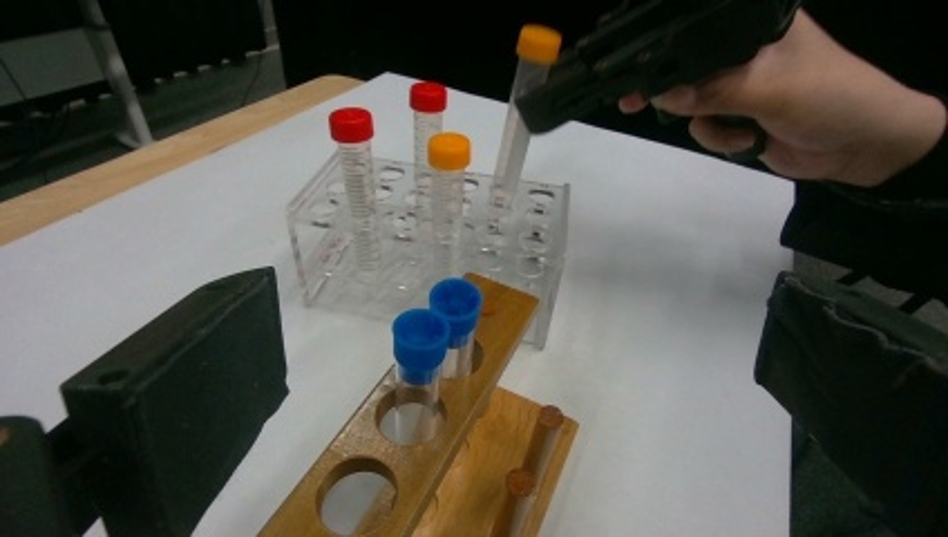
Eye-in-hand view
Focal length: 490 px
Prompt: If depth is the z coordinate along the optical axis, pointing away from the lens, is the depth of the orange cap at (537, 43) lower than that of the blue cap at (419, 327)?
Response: No

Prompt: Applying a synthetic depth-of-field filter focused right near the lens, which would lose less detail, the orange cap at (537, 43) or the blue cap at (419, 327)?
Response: The blue cap

